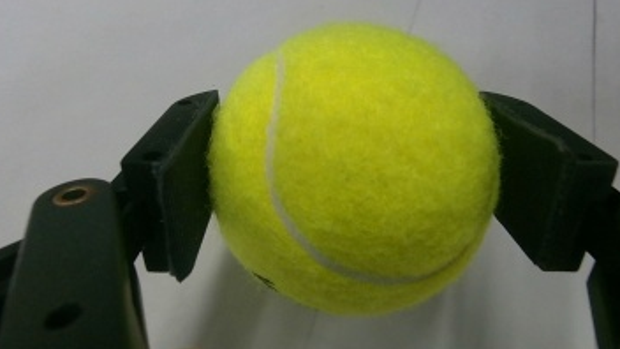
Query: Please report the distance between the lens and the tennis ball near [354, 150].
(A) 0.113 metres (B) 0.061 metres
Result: B
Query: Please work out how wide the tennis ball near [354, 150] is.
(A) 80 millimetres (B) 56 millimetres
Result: B
